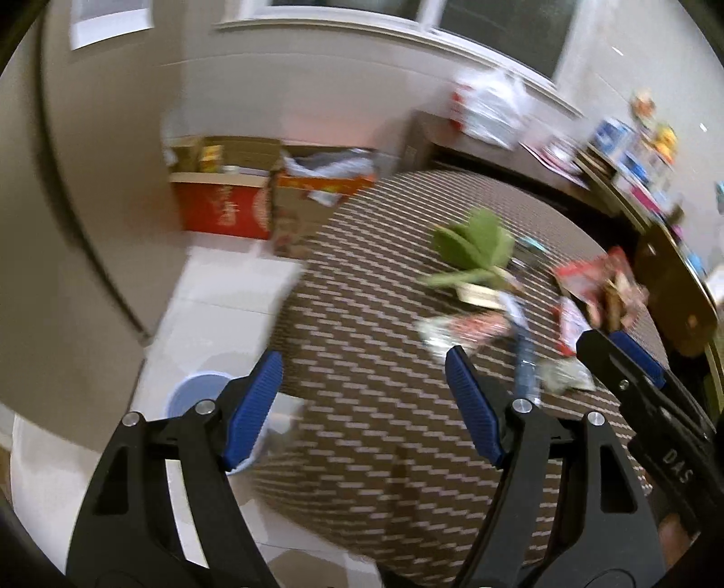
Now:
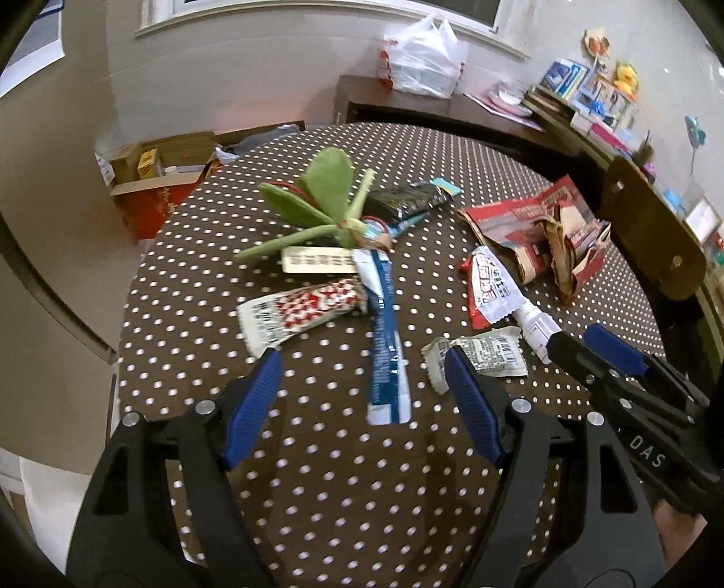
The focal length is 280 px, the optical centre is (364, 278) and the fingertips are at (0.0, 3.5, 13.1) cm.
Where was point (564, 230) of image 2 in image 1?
[618, 292]
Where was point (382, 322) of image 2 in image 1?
[523, 348]
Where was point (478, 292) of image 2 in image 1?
[567, 332]
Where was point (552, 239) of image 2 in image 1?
[611, 298]
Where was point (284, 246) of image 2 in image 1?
[457, 281]
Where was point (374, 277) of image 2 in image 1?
[516, 315]
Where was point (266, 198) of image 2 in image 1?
[434, 239]
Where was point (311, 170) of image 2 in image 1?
[472, 223]
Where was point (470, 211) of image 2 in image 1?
[555, 269]
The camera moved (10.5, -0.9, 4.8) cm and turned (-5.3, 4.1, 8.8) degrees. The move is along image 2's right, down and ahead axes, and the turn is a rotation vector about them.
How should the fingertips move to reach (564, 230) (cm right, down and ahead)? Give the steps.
Match in image 1: (618, 292)
Lens distortion: too large to triangulate
Estimated depth ≈ 19.3 cm
Right of the camera ≈ 17.2 cm
Down from the camera ≈ -4.2 cm
From the fingertips = (right, down, depth) - fingertips = (17.2, -4.2, 19.3) - (0.0, 3.5, 13.1) = (17.2, -7.7, 6.2) cm
Would closing now pinch that exact spot? no
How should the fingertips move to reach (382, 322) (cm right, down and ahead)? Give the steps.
Match in image 1: (523, 348)
Lens distortion: too large to triangulate
Estimated depth ≈ 15.4 cm
Right of the camera = (x - centre x) · depth / focal length = (382 - 364) · 15.4 / 280 = 1.0 cm
Down from the camera = (y - centre y) · depth / focal length = (322 - 278) · 15.4 / 280 = 2.4 cm
From the fingertips = (right, down, depth) - fingertips = (1.0, 2.4, 15.4) - (0.0, 3.5, 13.1) = (1.0, -1.1, 2.3) cm
Would closing now pinch that exact spot? no
